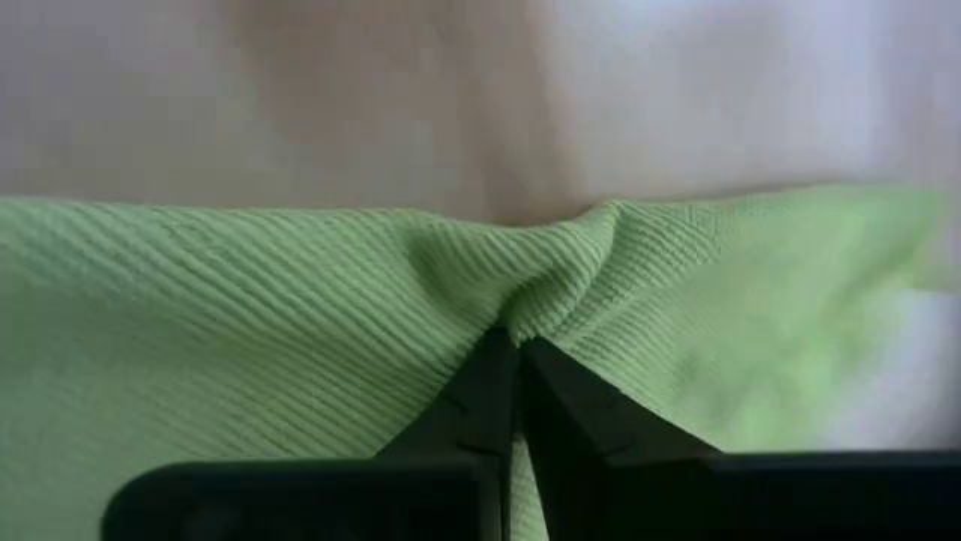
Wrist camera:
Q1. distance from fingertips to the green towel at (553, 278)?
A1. From the fingertips, the distance to the green towel at (553, 278) comes to 19 mm.

